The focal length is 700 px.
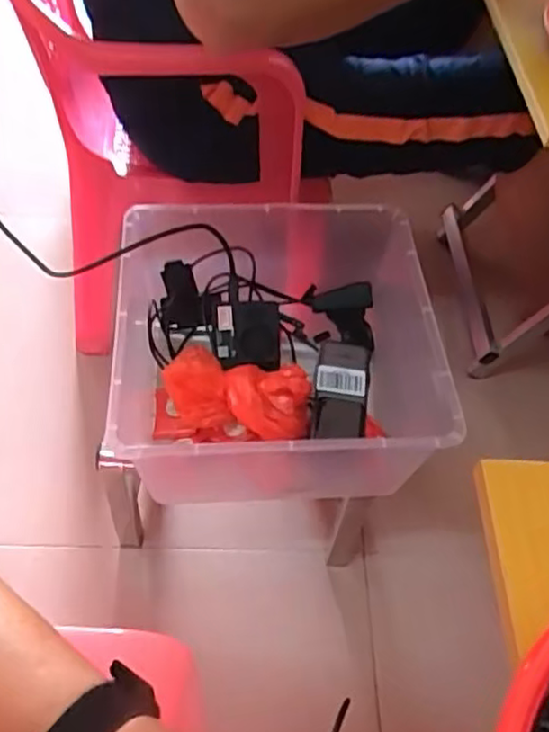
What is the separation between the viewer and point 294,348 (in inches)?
32.81

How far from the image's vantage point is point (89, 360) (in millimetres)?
1050

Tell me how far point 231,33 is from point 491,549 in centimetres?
43.8

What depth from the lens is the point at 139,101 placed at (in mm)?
685

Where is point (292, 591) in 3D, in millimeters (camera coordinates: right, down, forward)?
(23, 285, 889)

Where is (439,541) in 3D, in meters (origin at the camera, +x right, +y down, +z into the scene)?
(0.211, 0.225, 0.899)

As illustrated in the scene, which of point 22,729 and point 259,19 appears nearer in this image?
point 22,729

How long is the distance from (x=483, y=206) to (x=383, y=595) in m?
0.700

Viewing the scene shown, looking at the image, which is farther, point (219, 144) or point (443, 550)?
point (443, 550)

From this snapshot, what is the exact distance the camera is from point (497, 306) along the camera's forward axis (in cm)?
121.1

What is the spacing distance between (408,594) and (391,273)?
1.322 ft

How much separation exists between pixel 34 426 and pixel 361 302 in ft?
1.615

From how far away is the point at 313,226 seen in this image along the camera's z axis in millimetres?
881

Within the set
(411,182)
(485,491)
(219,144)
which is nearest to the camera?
(485,491)

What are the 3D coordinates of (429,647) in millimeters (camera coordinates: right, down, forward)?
(189, 343, 860)

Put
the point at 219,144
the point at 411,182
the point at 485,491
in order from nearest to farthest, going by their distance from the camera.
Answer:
the point at 485,491 < the point at 219,144 < the point at 411,182

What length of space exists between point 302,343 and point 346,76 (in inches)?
12.56

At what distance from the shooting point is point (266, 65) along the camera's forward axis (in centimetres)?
63.8

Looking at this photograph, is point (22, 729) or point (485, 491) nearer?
point (22, 729)

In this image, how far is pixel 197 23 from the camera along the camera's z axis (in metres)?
0.556

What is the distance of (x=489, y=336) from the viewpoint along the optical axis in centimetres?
107.5

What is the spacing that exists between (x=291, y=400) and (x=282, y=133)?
297 millimetres

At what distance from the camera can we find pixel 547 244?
43.98 inches
